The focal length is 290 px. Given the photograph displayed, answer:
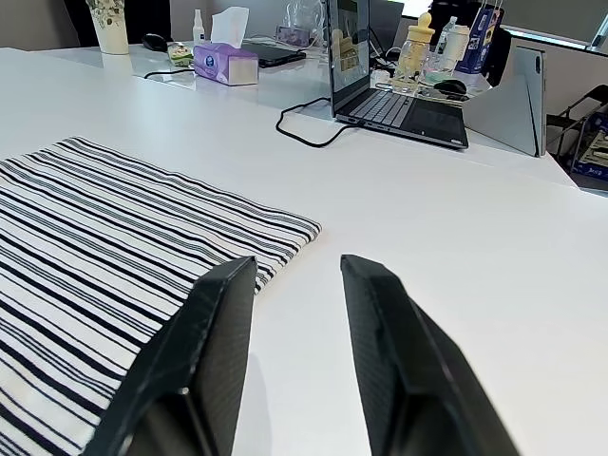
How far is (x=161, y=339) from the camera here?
61mm

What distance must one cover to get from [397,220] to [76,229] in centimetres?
29.4

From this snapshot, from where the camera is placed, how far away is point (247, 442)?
13.9cm

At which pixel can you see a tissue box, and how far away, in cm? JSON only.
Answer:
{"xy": [226, 65], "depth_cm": 62.5}

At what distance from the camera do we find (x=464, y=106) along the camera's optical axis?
64.2 centimetres

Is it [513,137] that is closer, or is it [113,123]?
[113,123]

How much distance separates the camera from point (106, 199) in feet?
0.882

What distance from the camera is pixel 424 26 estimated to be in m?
0.735

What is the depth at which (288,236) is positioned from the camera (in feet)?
0.858

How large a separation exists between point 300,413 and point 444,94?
37.57 inches

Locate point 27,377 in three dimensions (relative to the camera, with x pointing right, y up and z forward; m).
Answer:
(-0.141, -0.068, 0.145)

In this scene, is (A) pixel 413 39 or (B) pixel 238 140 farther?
(A) pixel 413 39

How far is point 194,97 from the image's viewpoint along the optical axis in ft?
1.771

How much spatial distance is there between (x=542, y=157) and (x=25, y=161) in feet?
2.573

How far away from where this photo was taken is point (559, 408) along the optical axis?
17.3 cm

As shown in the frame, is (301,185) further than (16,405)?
Yes

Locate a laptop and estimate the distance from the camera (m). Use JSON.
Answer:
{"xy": [388, 109], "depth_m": 0.606}

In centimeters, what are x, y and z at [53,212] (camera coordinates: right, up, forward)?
(-21.1, 2.8, 24.4)

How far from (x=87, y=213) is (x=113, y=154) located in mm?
119
